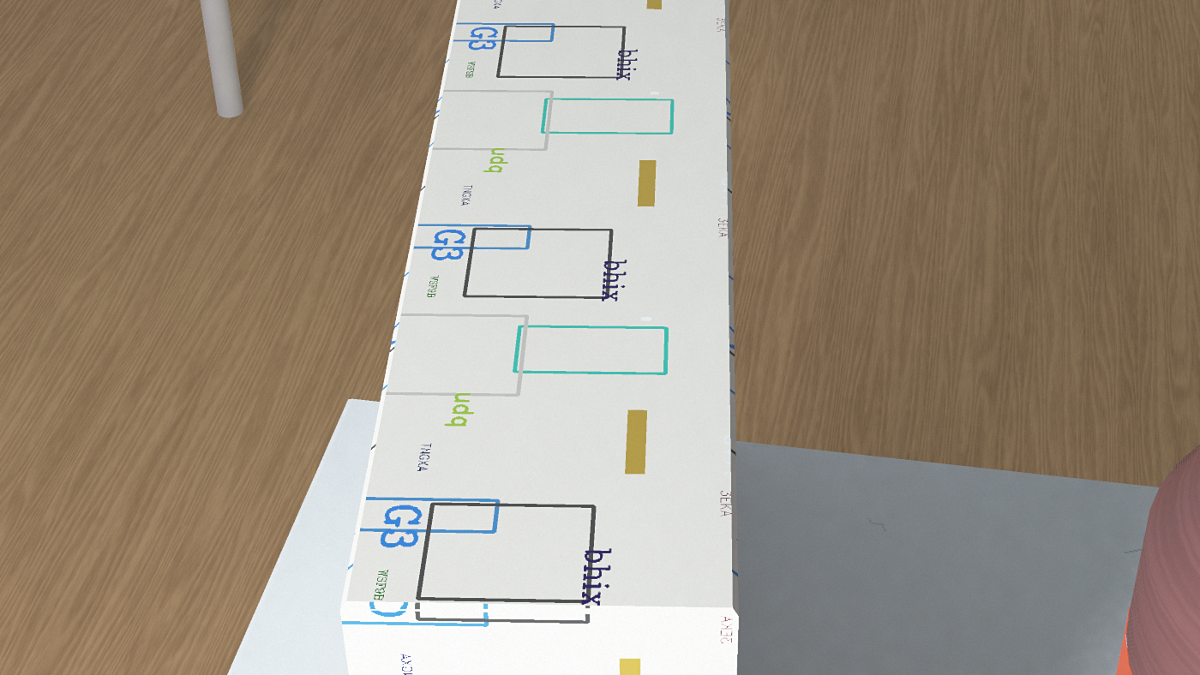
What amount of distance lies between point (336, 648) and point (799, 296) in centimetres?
150.2

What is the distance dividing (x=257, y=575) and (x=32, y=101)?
81.0 cm

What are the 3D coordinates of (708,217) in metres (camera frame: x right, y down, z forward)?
(0.018, -0.020, 0.344)

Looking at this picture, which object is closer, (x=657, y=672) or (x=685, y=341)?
(x=657, y=672)

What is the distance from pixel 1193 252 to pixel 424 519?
1.818 metres

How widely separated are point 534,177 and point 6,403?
5.217 feet

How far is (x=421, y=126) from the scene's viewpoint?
220.4 centimetres

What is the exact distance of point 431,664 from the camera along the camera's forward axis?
28.2 cm

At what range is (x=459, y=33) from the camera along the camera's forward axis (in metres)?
0.393

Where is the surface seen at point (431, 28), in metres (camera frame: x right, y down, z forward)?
(-0.193, -0.354, 2.366)

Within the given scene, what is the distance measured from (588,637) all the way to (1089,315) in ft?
5.618

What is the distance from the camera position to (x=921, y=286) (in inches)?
77.41

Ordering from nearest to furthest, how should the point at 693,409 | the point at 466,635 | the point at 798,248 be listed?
the point at 466,635, the point at 693,409, the point at 798,248

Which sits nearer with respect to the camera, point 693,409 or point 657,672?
point 657,672

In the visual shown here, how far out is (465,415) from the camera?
1.002 ft

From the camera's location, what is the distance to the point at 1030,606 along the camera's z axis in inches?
19.14

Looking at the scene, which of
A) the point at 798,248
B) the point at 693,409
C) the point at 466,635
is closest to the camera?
the point at 466,635

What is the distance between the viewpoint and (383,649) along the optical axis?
0.920 ft

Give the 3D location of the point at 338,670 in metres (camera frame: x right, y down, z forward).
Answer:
(-0.060, 0.076, 0.474)

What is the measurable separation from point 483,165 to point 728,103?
47 millimetres

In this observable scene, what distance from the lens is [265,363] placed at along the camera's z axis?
1.892 metres

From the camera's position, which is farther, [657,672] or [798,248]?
[798,248]

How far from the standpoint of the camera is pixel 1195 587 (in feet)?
0.933
